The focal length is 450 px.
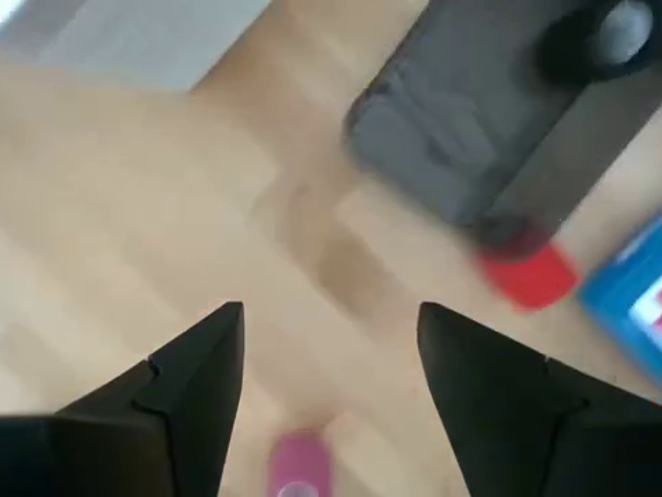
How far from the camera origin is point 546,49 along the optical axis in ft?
1.084

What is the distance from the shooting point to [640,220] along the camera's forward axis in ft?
1.162

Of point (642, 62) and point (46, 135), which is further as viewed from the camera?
point (46, 135)

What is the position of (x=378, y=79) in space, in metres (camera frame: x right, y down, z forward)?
(0.034, -0.123, 0.327)

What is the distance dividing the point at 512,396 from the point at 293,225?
0.906 feet

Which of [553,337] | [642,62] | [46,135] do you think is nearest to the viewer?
[642,62]

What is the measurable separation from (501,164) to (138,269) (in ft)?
0.936

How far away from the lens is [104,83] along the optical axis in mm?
316

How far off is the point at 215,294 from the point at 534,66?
11.32 inches

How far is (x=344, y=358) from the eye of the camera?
1.147 feet

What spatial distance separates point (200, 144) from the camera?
0.327 metres

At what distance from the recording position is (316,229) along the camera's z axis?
341mm

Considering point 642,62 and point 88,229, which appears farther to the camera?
point 88,229

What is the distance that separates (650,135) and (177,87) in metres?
0.341

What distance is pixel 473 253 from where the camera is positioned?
1.138 feet

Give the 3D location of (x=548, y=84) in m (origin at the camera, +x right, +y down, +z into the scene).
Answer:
(0.156, -0.118, 0.334)

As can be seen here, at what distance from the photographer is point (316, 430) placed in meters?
0.353

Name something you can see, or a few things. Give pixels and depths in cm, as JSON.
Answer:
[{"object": "red block", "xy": [531, 271], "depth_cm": 31.8}, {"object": "pink roll", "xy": [299, 463], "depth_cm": 33.0}]
